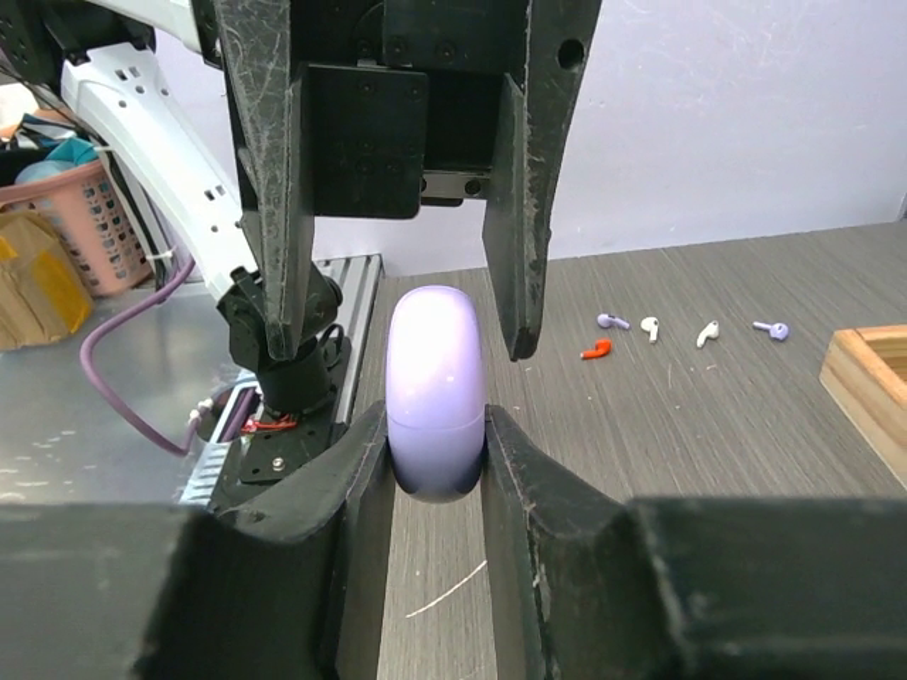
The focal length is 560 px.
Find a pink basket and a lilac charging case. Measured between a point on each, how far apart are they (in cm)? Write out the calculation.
Pink basket: pixel (80, 201), depth ≈ 69.9 cm
Lilac charging case: pixel (435, 397), depth ≈ 10.8 cm
Difference in the image plane ≈ 50.1 cm
Depth difference = 69.9 - 10.8 = 59.1 cm
Straight-line distance = √(difference in the image plane² + depth difference²) = √(50.1² + 59.1²) = 77.5 cm
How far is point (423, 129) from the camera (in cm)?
17.4
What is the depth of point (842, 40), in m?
0.62
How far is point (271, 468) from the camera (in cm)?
45.9
